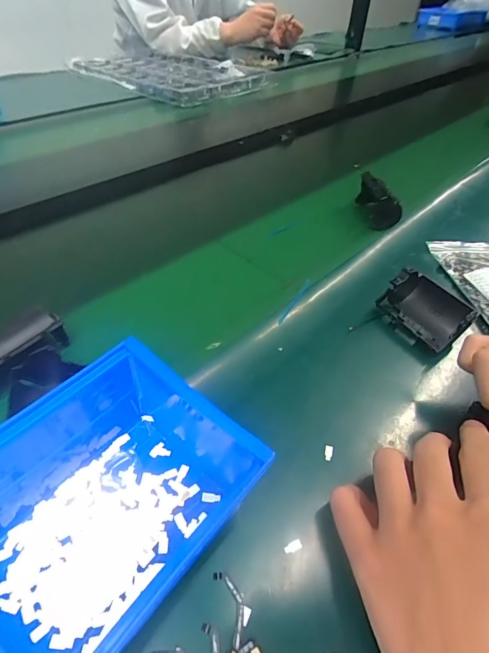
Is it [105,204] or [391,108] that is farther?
[391,108]

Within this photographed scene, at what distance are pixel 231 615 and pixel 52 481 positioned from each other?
0.125 meters

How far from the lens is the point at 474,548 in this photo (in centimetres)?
15.9

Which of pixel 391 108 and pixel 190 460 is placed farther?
pixel 391 108

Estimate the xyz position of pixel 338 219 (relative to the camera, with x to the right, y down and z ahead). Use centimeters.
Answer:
(12.3, -13.9, 49.0)

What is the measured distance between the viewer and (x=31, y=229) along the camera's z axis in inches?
17.05

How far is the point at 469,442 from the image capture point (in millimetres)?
218

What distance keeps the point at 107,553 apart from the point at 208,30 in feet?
4.109

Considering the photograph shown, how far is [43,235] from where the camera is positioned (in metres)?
0.438

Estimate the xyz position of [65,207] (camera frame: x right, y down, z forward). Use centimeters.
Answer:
(-22.3, -14.8, 47.0)

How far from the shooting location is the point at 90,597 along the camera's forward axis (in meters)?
0.190

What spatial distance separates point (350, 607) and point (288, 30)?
1.339 m

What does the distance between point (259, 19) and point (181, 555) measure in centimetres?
125.9

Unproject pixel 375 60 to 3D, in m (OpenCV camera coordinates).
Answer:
(0.468, -0.953, 1.348)

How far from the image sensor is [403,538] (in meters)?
0.176

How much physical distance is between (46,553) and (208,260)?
0.960ft

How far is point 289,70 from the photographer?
1066mm

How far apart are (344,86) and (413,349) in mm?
997

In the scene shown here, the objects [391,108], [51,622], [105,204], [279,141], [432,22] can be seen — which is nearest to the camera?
[51,622]

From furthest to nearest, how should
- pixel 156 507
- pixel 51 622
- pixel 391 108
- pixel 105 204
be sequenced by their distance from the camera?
pixel 391 108 → pixel 105 204 → pixel 156 507 → pixel 51 622

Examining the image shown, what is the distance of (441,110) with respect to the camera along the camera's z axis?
3.654ft

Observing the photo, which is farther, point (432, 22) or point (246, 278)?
point (432, 22)

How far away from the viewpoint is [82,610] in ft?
0.611
